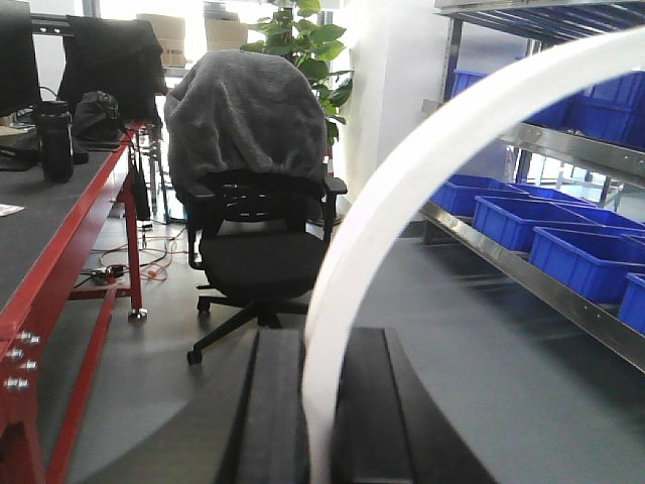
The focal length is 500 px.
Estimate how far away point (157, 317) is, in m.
2.28
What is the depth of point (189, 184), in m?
1.84
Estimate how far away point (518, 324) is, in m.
2.38
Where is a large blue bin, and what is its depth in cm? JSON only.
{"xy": [592, 262], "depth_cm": 178.1}
